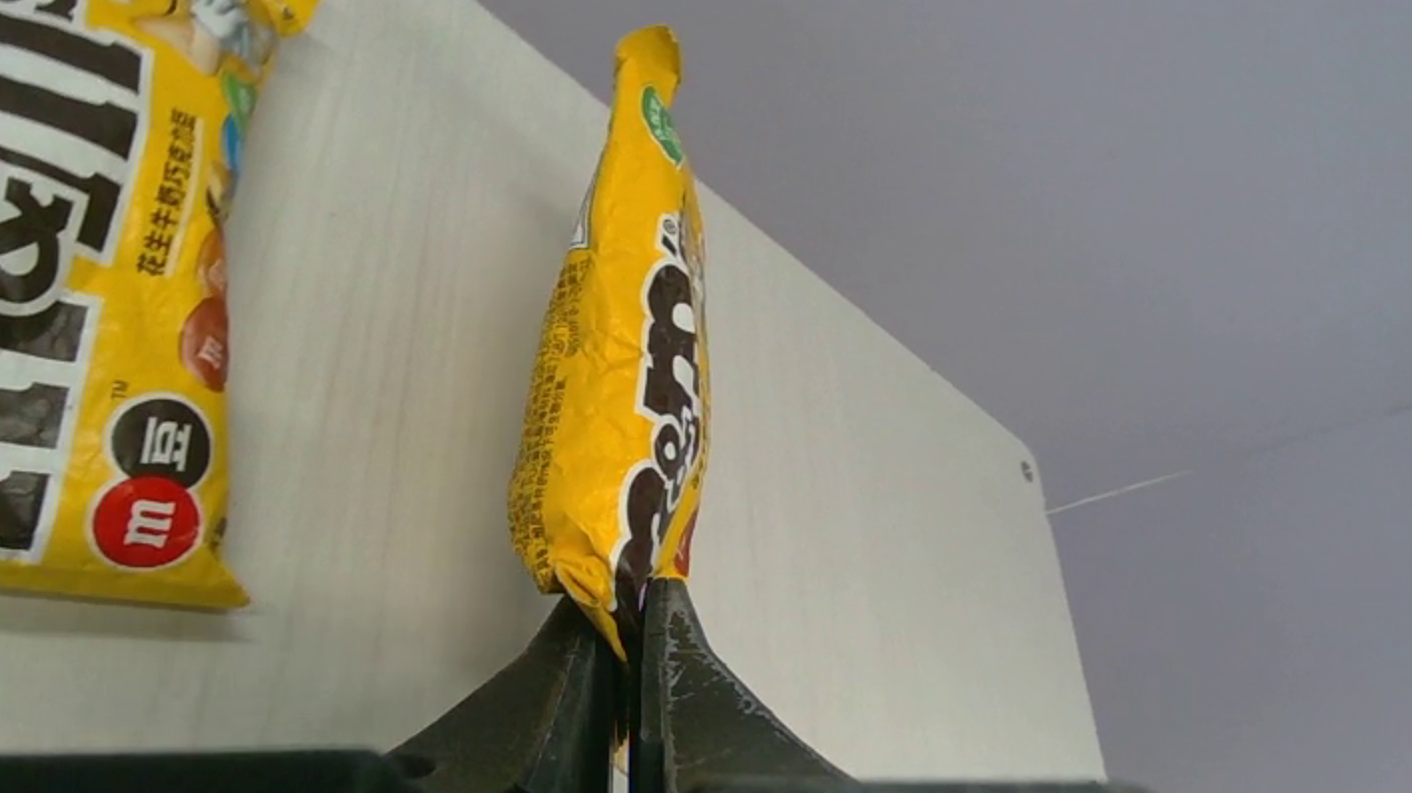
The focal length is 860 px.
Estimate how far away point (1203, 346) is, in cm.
57.5
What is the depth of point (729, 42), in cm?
36.0
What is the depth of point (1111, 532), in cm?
78.0
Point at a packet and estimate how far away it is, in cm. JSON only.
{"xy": [604, 498], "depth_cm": 12.3}
